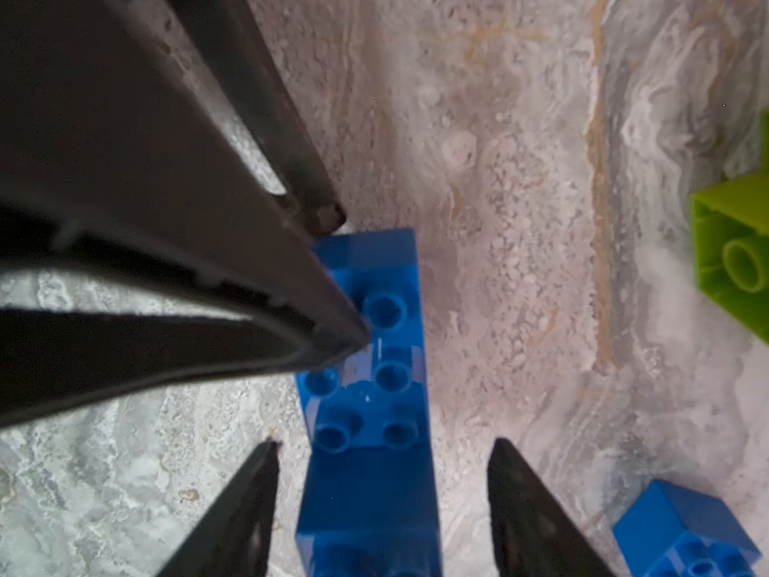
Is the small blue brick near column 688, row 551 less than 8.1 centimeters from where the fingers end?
nope

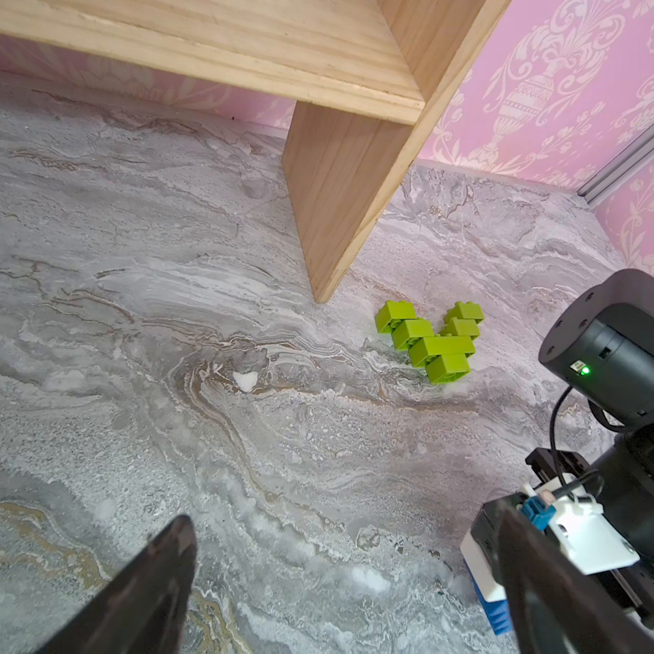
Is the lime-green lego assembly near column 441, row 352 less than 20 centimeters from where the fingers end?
nope

